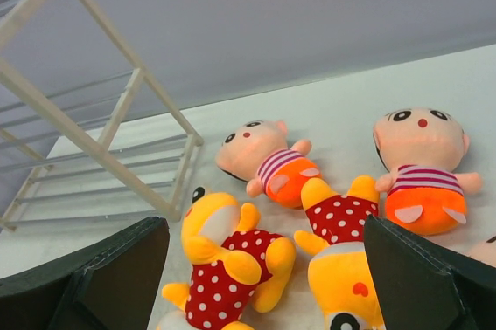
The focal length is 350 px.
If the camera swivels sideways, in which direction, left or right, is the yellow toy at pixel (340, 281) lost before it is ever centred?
Left
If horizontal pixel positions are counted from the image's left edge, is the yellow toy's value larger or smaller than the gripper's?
Larger
